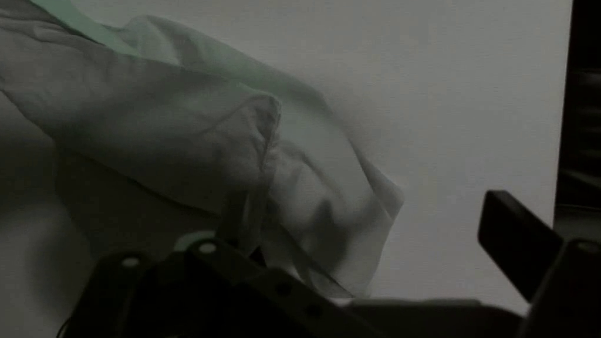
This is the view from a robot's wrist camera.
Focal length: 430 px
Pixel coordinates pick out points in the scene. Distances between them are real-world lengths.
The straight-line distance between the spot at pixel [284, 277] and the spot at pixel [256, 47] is 31 cm.
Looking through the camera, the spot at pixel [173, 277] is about 11 cm away.
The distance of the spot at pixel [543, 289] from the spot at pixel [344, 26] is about 30 cm.
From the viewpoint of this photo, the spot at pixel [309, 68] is 37 cm away.
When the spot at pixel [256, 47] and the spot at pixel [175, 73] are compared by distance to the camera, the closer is the spot at pixel [175, 73].
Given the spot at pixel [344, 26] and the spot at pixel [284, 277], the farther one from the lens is the spot at pixel [344, 26].
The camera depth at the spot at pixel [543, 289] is 9 cm.
